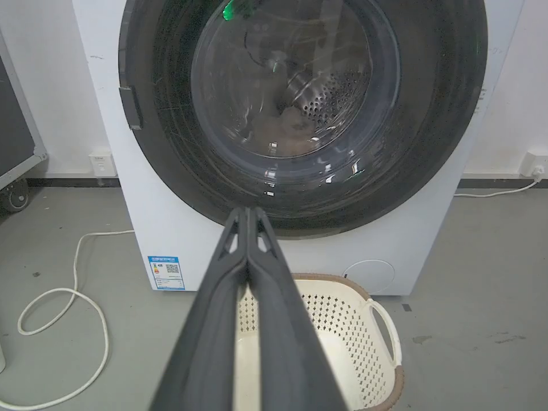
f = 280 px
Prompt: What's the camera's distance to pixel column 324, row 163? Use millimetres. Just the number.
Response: 507

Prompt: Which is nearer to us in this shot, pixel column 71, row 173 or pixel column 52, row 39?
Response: pixel column 52, row 39

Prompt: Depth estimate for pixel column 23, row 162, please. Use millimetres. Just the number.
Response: 942

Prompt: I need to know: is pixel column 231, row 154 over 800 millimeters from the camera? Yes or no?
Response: no

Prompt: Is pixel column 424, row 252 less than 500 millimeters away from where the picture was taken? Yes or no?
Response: no

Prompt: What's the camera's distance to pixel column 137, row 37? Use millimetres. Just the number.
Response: 347

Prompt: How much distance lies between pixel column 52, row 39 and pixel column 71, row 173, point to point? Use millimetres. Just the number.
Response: 520

